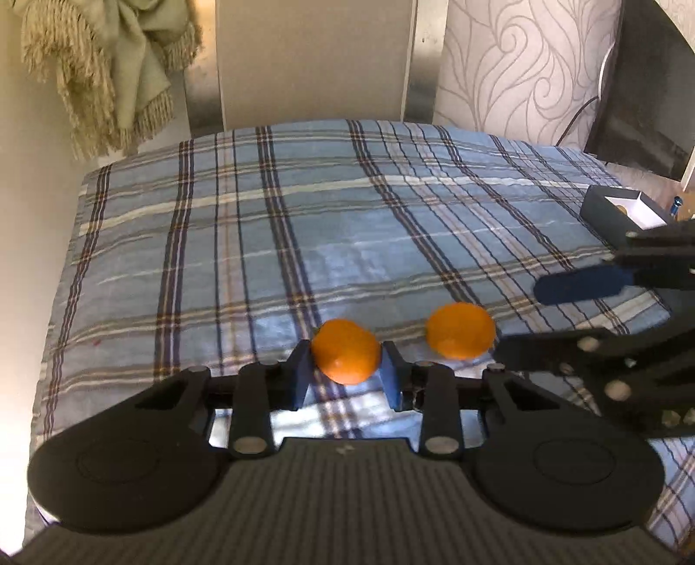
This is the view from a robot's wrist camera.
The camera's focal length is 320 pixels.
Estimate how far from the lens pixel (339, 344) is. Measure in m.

It's 0.140 metres away.

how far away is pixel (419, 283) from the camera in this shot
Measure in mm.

Approximately 219 millimetres.

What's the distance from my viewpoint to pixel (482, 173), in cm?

It's about 36.8 centimetres away.

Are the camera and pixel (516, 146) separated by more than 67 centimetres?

No.

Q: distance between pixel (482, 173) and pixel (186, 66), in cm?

Around 41.2 centimetres, point to point.

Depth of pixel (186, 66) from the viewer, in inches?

Roughly 12.9 inches from the viewpoint.

